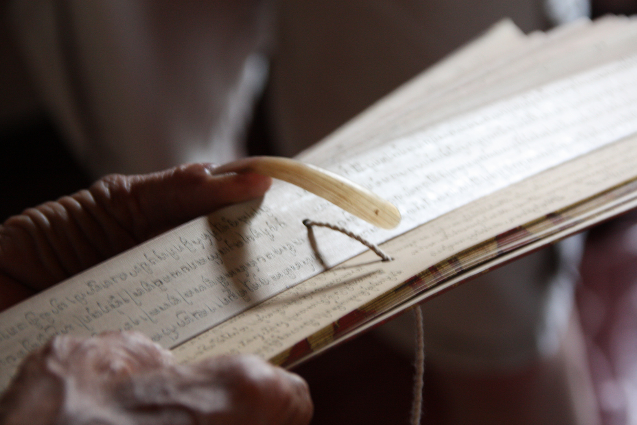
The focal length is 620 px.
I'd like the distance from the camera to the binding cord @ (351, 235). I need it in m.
0.21 m
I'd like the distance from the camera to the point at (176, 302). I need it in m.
0.20 m
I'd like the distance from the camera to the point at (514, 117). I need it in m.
0.26 m
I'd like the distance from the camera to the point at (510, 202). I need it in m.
0.23 m
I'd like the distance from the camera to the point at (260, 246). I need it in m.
0.21 m
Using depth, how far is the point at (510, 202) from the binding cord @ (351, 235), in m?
0.06 m
